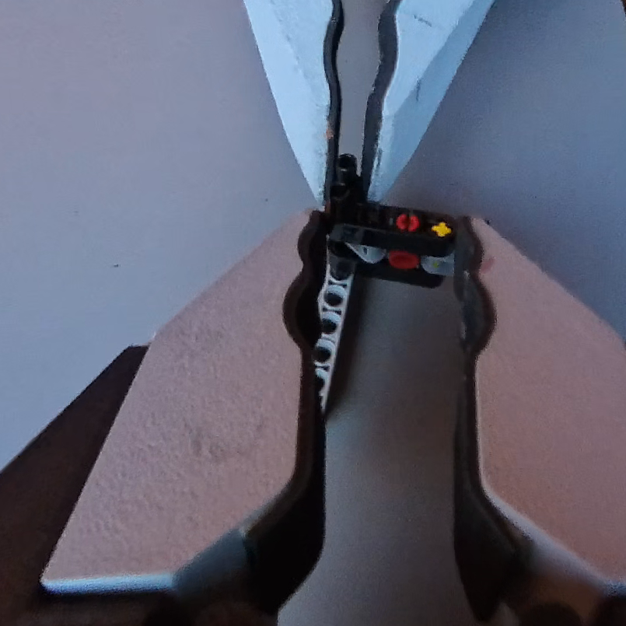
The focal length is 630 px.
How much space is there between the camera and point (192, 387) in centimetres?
9.0

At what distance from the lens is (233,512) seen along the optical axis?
73 millimetres

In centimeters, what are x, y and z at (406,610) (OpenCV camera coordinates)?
(2.3, 6.9, 14.9)

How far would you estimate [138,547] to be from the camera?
0.071m

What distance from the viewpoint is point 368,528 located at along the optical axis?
156mm

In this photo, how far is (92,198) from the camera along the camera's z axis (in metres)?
0.193

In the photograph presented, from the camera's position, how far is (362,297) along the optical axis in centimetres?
18.0

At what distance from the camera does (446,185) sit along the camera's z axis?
19.4cm

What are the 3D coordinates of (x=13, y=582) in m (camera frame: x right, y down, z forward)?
(-0.029, 0.027, 0.069)

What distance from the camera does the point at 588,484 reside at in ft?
0.233

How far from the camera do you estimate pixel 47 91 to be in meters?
0.208
